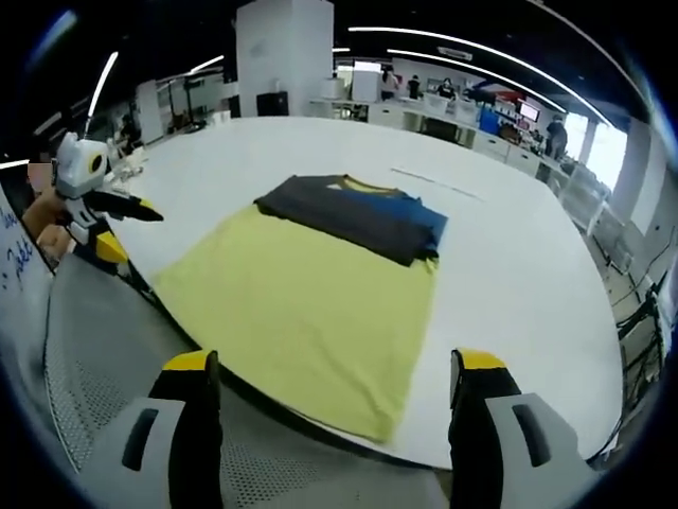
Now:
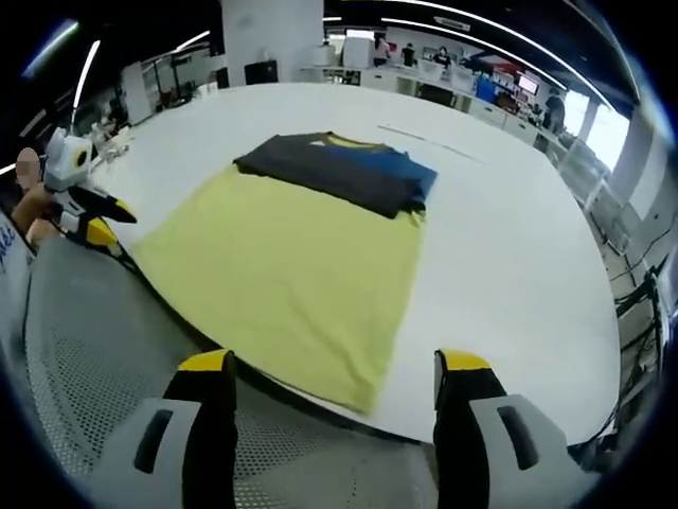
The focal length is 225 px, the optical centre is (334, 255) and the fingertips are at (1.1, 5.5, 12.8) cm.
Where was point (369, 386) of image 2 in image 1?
[388, 419]
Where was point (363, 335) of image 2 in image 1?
[382, 373]
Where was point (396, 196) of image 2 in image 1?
[411, 243]
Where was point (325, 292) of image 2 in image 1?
[346, 335]
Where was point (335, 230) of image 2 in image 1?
[354, 277]
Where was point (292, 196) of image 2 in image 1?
[312, 241]
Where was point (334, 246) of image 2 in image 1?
[354, 293]
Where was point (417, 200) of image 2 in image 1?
[431, 248]
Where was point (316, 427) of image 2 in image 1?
[335, 456]
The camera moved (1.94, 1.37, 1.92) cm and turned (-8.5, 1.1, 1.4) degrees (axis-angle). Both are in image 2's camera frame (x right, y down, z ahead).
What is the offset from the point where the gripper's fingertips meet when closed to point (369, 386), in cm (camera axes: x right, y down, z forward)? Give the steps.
Match in image 1: (388, 419)
Lens distortion: too large to triangulate
Estimated depth ~ 16.1 cm
Right of the camera ~ 2.9 cm
Down from the camera ~ 10.7 cm
Offset = (right, down, depth) - fingertips = (2.9, 10.7, 16.1) - (1.1, 5.5, 12.8) = (1.8, 5.2, 3.3) cm
If I closed now, would that point be between the fingertips? no
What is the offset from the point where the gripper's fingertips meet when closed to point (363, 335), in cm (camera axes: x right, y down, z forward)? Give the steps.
Match in image 1: (382, 373)
Lens distortion: too large to triangulate
Estimated depth ~ 18.9 cm
Right of the camera ~ 2.6 cm
Down from the camera ~ 7.1 cm
Offset = (right, down, depth) - fingertips = (2.6, 7.1, 18.9) - (1.1, 5.5, 12.8) = (1.5, 1.6, 6.1) cm
If I closed now, would that point be between the fingertips? no
